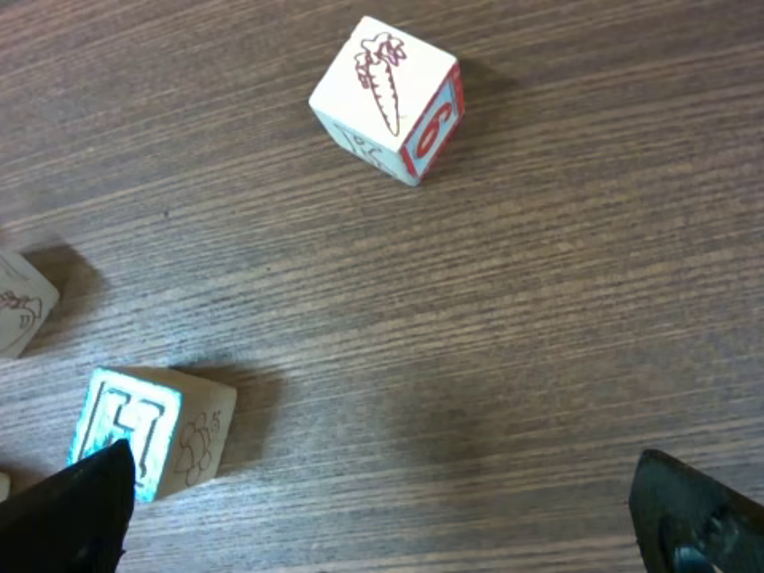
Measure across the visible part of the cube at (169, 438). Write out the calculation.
Actual size ≈ 4.1 cm
Endpoints: (81, 414), (221, 453)
Size in pixels = sqrt((221 - 81)^2 + (453 - 414)^2) = 145 px
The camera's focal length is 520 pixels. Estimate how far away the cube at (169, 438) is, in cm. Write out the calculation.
Depth = focal length * actual size / size in pixels = 520 * 4.1 / 145 = 14.7 cm
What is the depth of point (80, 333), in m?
0.183
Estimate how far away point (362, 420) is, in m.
0.156
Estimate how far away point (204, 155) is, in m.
0.184
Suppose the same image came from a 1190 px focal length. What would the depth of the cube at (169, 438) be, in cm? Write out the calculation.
Depth = focal length * actual size / size in pixels = 1190 * 4.1 / 145 = 33.6 cm
